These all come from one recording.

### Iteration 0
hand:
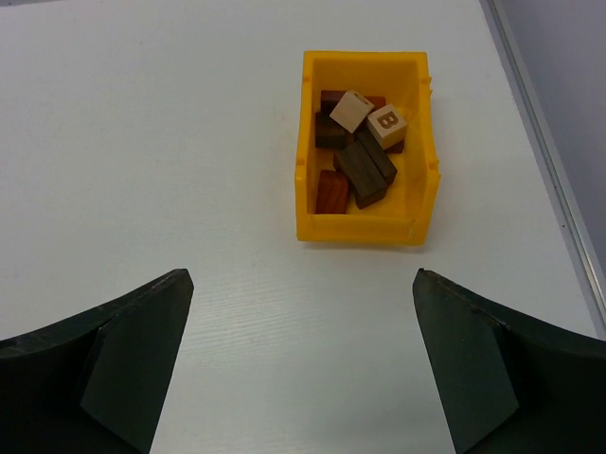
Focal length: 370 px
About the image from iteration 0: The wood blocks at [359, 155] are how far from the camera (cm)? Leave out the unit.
36.9

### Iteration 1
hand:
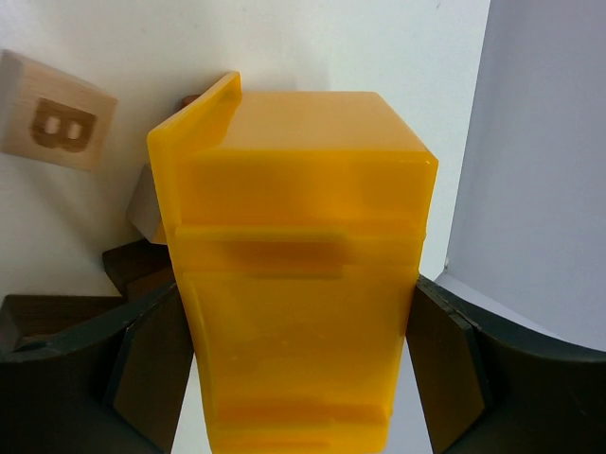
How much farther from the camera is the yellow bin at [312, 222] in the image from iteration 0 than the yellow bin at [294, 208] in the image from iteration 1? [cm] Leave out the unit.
23.2

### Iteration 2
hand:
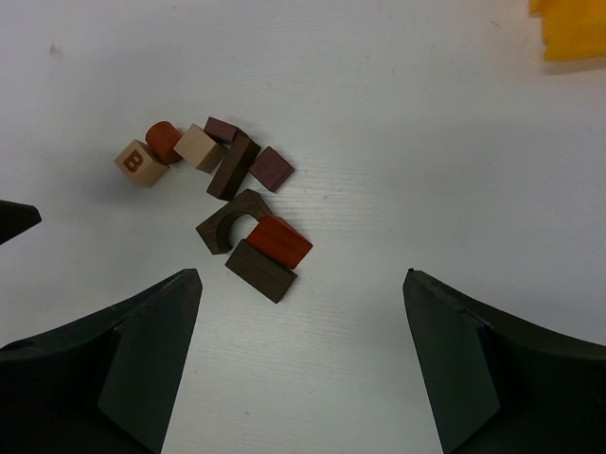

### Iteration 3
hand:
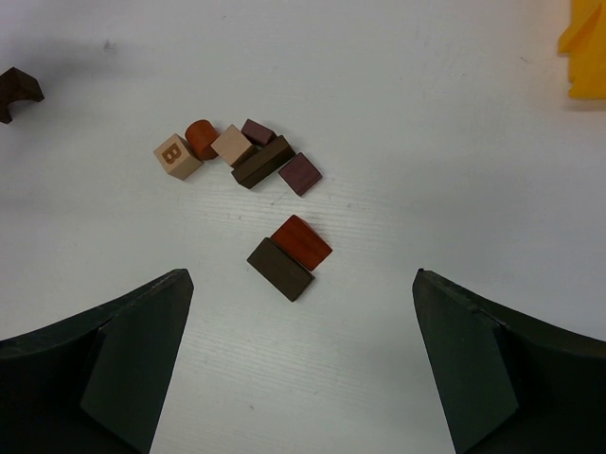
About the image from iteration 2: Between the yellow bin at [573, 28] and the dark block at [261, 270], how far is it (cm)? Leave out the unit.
29.8

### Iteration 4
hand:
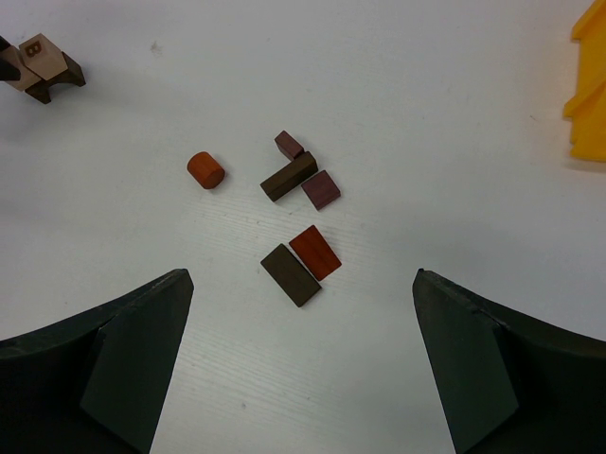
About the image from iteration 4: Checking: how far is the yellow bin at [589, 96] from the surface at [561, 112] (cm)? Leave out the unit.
4.7
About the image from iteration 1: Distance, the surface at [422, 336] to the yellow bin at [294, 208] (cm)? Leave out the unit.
5.5

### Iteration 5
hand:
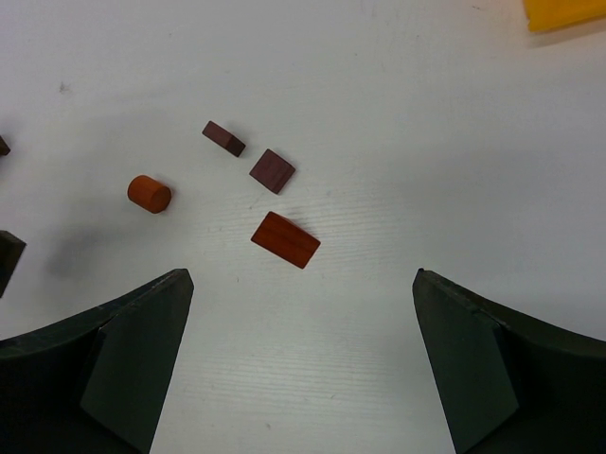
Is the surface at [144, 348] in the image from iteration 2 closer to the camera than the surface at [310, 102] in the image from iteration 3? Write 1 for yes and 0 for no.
1
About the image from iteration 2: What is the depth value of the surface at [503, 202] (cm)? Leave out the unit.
30.5
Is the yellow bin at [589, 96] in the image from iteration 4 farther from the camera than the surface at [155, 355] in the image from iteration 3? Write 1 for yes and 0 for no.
1
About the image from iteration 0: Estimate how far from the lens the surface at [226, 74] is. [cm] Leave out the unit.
44.8
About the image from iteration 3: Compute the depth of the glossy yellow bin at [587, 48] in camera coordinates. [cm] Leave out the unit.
28.6
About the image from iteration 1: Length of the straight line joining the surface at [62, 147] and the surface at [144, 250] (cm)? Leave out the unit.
7.5
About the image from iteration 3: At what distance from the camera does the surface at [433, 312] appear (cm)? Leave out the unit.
12.5
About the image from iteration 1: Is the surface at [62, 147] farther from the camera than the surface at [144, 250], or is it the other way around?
surface at [144, 250]
